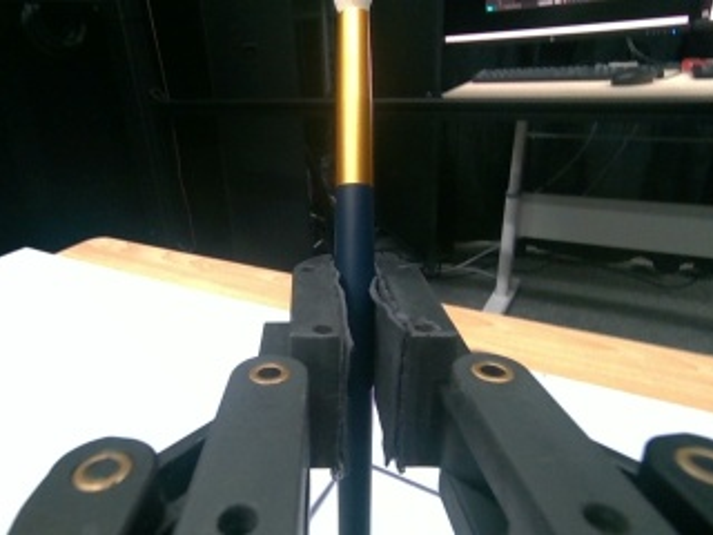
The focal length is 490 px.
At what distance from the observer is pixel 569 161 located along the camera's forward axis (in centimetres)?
165.7

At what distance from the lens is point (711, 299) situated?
5.534 feet

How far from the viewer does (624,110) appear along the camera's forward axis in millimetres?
888

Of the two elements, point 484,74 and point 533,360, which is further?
point 484,74

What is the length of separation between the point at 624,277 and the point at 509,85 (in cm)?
99.8

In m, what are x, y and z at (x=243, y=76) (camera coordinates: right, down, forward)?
(-0.353, -0.595, 1.480)

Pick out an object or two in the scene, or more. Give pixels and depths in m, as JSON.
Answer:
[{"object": "upright brush", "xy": [353, 157], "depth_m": 0.100}]

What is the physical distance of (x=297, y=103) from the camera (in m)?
1.135

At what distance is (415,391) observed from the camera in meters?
0.078

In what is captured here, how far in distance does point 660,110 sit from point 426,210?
913mm

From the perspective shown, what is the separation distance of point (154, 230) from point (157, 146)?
0.262 meters

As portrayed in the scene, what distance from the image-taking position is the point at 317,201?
1.794 m

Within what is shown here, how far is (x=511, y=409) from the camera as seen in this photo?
0.064 metres

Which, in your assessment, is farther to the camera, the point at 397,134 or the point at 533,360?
the point at 397,134

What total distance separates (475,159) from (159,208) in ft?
3.760

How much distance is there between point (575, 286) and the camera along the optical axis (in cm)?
178.2

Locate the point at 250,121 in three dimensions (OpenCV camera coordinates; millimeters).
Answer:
(-333, -457, 1489)

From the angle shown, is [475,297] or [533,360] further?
[475,297]
